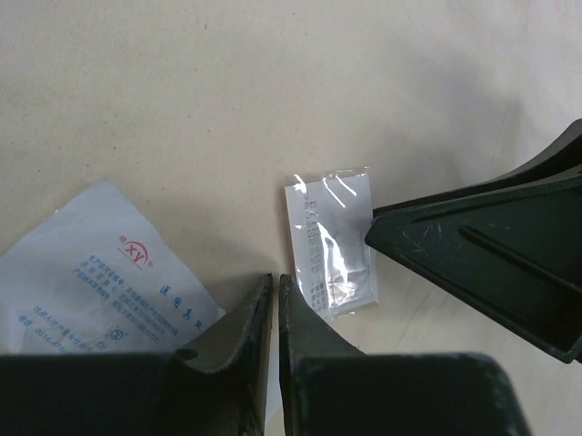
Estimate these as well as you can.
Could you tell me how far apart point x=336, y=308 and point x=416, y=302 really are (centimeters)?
approximately 5.6 cm
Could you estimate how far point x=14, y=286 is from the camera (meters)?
approximately 0.100 m
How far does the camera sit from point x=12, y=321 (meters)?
approximately 0.099 m
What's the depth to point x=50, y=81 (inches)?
approximately 4.3 in
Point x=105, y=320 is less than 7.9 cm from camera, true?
no
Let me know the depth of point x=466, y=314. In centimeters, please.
approximately 22.3 cm
